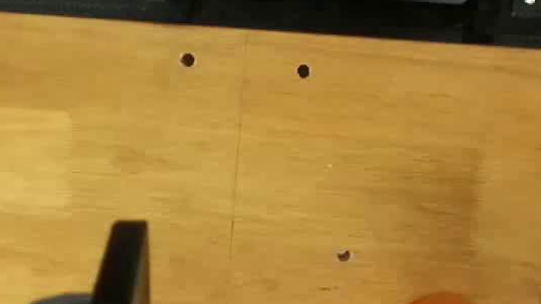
> How far is point (366, 258) from me, looking through this camera?
[A] 52 cm
[B] 110 cm
[A]
> how far away is point (247, 288) from the camera in this shot
[A] 53 cm
[B] 35 cm
[A]
> What's the distance from my viewpoint to point (265, 253)?
[A] 108 cm
[B] 53 cm
[C] 154 cm
[D] 75 cm
[B]
> Now find how far point (247, 288) is from point (449, 151).
[A] 74 cm
[B] 35 cm
[C] 17 cm
[D] 156 cm
[C]
> Compute the norm of the vector from point (265, 253) to point (145, 105).
[A] 117 cm
[B] 28 cm
[C] 13 cm
[D] 57 cm
[C]
> Check whether the distance from the camera to point (449, 151) is below 30 cm.
[A] No
[B] Yes
[A]
> the depth at point (145, 105)?
[A] 52 cm
[B] 27 cm
[A]
> What depth does the camera see point (184, 94) at?
[A] 52 cm
[B] 31 cm
[A]
